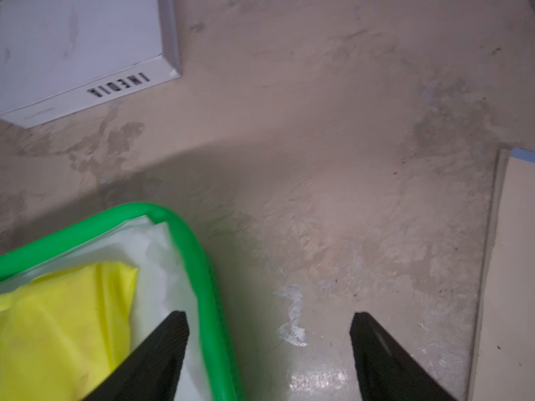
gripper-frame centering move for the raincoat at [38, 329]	Left: 17.1 centimeters, down: 6.6 centimeters.
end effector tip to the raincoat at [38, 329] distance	18.8 centimeters.
